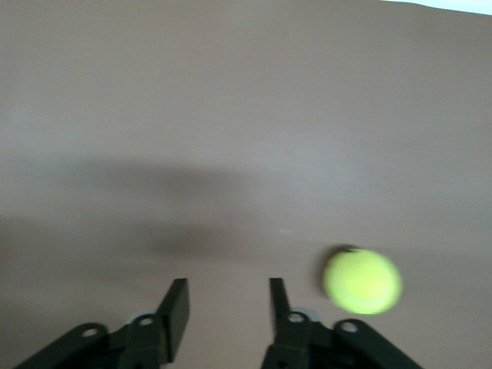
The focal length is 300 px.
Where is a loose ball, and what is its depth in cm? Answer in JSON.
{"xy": [361, 281], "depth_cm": 28.5}
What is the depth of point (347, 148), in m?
0.339
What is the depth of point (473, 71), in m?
0.340
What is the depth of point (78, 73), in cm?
32.8
